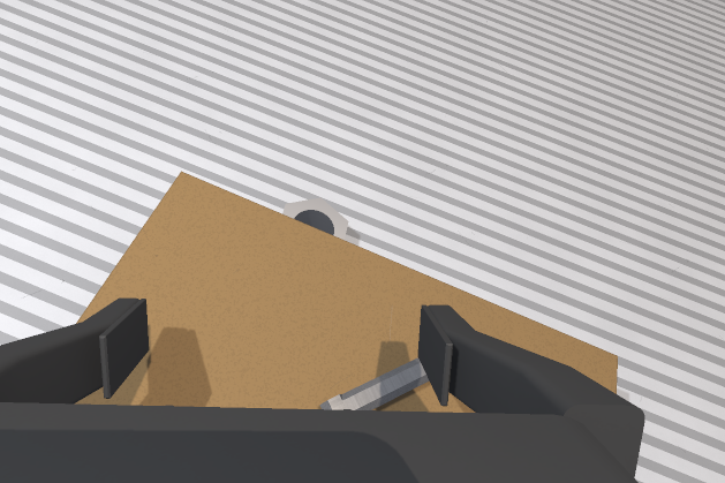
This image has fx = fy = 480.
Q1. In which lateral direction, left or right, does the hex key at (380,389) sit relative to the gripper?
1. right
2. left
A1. 1

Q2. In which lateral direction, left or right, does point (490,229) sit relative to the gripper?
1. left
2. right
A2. 2

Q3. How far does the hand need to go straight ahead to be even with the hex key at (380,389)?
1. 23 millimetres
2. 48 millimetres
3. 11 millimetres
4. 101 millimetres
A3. 3

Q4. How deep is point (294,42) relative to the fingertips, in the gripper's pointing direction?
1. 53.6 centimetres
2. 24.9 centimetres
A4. 2

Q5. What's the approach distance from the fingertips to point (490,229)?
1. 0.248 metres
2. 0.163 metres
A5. 2

